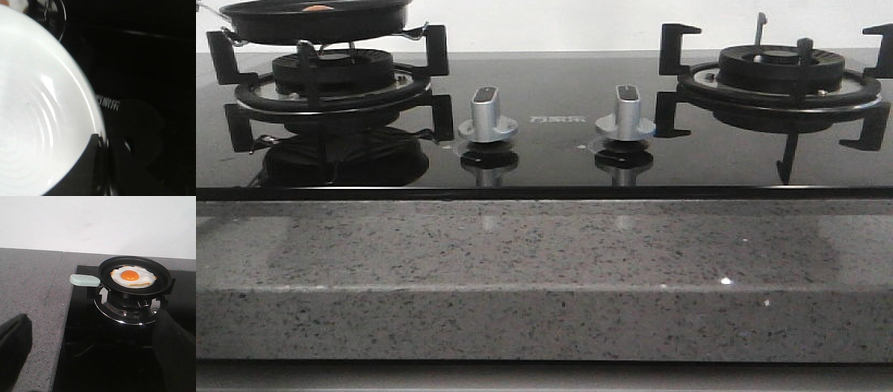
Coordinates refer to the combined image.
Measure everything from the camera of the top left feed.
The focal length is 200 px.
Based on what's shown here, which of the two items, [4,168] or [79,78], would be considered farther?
[4,168]

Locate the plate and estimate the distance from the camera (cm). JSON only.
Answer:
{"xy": [21, 102], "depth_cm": 13.6}

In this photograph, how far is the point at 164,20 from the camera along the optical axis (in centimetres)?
31.3

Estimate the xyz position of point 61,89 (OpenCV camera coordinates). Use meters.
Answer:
(-0.023, -0.006, 0.127)

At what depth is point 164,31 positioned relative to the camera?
0.311 meters

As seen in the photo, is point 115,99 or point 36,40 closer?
point 36,40

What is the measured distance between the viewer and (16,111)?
0.453 ft

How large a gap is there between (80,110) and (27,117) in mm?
38

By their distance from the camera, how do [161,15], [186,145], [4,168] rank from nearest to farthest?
[4,168], [186,145], [161,15]

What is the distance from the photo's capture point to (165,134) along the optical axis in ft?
0.957

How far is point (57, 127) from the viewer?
0.132 metres

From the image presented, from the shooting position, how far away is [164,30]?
0.311 metres

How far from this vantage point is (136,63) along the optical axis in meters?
0.320

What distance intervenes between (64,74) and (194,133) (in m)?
0.227

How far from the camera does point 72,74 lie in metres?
0.123

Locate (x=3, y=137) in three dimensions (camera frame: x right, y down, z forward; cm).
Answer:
(-6.6, 2.8, 14.4)

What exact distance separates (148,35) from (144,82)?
7.6cm

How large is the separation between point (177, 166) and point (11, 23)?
0.871ft
